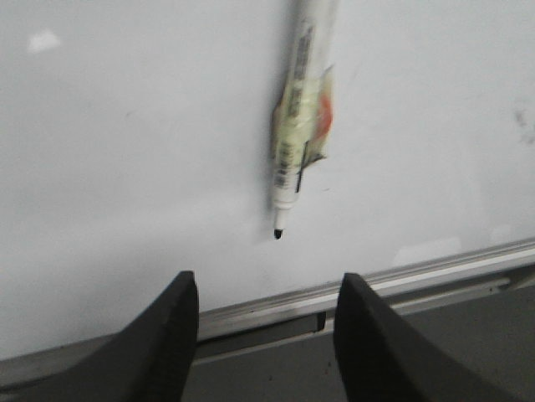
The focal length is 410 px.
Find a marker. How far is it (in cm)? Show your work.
Location: (296, 123)
Edge pixels: (279, 113), (317, 121)
Apparent span = √((317 − 279)² + (121 − 113)²) = 39 px
True span ≈ 1.8 cm
Distance = focal length × true span / apparent span = 410 × 1.8 / 39 = 18.9 cm
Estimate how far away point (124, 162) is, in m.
0.213
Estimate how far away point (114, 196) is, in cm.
22.2
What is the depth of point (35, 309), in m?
0.250
